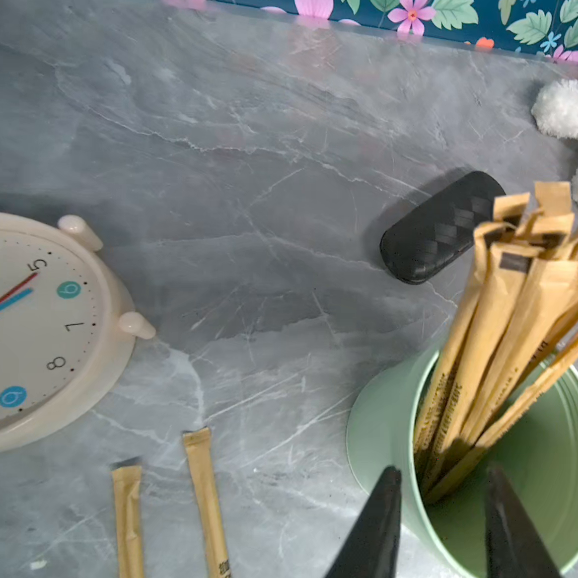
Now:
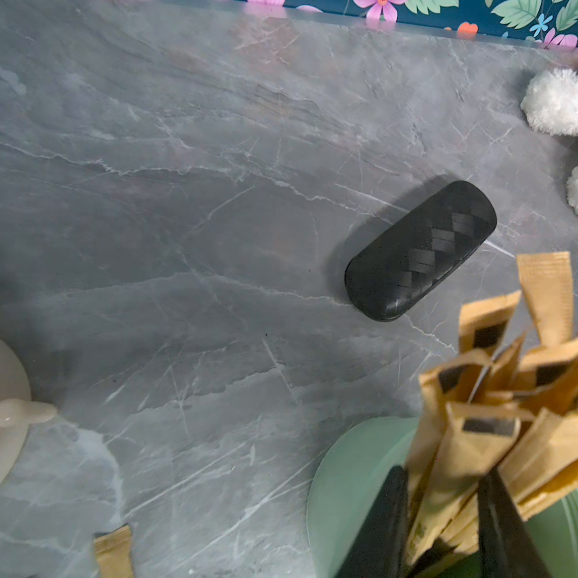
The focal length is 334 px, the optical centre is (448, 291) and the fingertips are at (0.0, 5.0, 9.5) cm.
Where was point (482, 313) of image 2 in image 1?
[507, 206]
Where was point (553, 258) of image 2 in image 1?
[559, 185]
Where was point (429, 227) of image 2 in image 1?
[452, 207]
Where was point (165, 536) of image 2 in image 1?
[236, 439]
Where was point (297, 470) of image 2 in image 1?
[339, 400]
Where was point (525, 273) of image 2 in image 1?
[539, 193]
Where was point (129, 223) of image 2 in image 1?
[208, 190]
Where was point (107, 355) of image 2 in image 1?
[191, 293]
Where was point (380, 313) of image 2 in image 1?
[410, 275]
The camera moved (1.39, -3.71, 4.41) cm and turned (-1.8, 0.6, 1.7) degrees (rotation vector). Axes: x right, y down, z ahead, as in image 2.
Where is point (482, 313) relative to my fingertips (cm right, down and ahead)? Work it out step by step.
In image 1: (507, 206)
Lens distortion: small, but non-square pixels can throw off triangulation
Depth by eye ~ 7.8 cm
Right of the camera = (x - centre x) * depth / focal length = (482 - 448) * 7.8 / 334 = 0.8 cm
Down from the camera = (y - centre y) * depth / focal length = (313 - 291) * 7.8 / 334 = 0.5 cm
Offset = (right, down, depth) - fingertips = (0.8, 0.5, 7.8) - (0.0, 5.0, 9.5) = (0.8, -4.5, -1.7) cm
Is that point where the fingertips would close? no
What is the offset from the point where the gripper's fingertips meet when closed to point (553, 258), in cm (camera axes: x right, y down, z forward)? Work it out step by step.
In image 1: (559, 185)
Lens distortion: small, but non-square pixels can throw off triangulation
Depth by eye ~ 8.8 cm
Right of the camera = (x - centre x) * depth / focal length = (553 - 448) * 8.8 / 334 = 2.8 cm
Down from the camera = (y - centre y) * depth / focal length = (258 - 291) * 8.8 / 334 = -0.9 cm
Offset = (right, down, depth) - fingertips = (2.8, -0.9, 8.8) - (0.0, 5.0, 9.5) = (2.8, -5.9, -0.7) cm
Is that point where the fingertips would close? no
